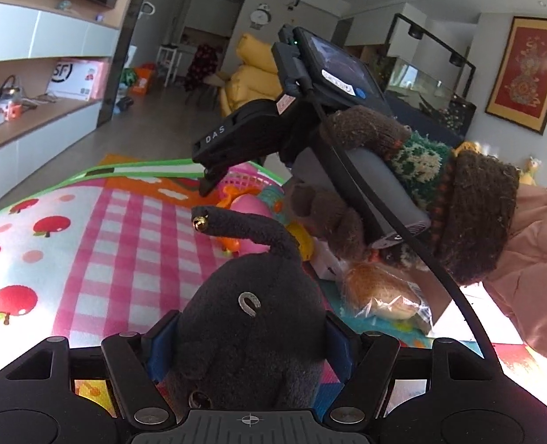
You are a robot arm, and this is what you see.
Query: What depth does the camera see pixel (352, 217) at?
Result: 18.4 centimeters
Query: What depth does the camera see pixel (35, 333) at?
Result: 12.6 centimeters
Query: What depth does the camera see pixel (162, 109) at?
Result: 330.6 centimeters
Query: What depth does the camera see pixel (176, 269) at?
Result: 22.0 centimeters
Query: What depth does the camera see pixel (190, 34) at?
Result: 529.7 centimeters
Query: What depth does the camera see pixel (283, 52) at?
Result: 21.5 centimeters
